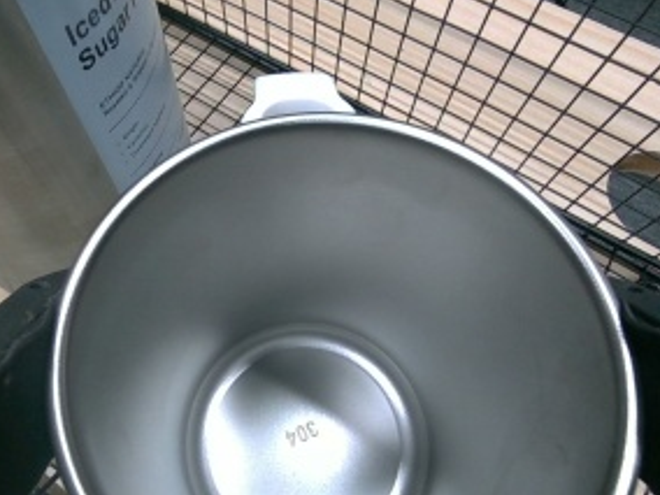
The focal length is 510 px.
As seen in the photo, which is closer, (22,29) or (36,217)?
(22,29)

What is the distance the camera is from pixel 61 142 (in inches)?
3.95

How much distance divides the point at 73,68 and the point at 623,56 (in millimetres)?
268

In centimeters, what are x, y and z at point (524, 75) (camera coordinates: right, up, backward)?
(9.3, 8.4, -25.7)

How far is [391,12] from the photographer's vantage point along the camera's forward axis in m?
0.269

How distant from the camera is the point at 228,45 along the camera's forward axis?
0.814 feet

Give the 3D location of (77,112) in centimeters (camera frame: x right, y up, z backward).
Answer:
(-5.1, 2.8, -9.9)

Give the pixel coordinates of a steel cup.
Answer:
(331, 361)

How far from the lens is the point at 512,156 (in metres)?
0.239

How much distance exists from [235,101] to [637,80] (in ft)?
0.638

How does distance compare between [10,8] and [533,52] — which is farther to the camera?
[533,52]

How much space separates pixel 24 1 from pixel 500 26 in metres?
0.247

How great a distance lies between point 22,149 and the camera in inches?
3.76

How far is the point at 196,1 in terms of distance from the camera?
0.853 feet

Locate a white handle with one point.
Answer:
[298,91]

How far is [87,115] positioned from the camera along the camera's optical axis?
0.331ft

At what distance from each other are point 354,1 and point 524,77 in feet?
0.314

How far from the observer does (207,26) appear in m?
0.250
